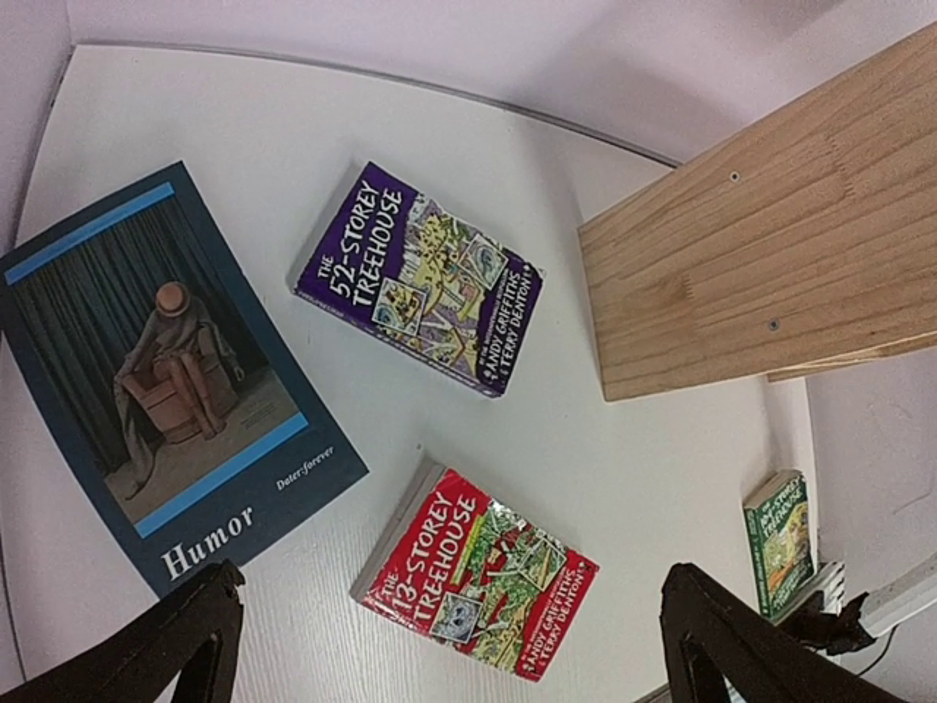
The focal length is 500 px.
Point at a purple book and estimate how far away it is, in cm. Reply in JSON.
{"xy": [398, 267], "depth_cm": 40.9}
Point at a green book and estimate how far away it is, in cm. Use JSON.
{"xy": [776, 508], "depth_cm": 59.7}
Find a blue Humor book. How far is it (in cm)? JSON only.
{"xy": [193, 431], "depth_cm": 29.4}
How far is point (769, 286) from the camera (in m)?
0.342
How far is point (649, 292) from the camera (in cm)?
45.8
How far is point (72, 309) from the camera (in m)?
0.268
